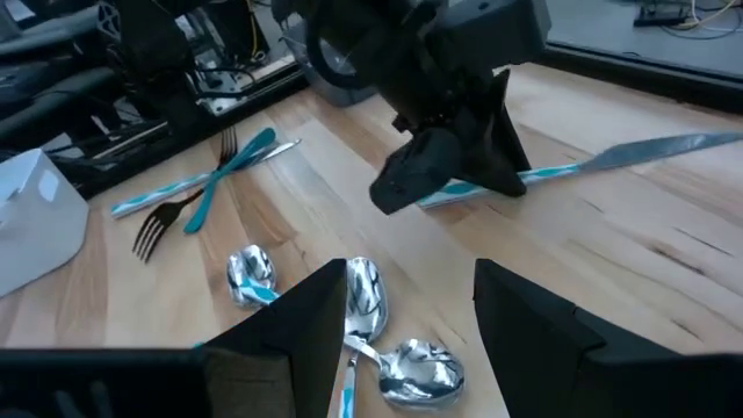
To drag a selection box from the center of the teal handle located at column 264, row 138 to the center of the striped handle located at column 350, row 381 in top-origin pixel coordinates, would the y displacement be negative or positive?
positive
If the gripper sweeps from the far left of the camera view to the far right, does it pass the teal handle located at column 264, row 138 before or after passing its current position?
before
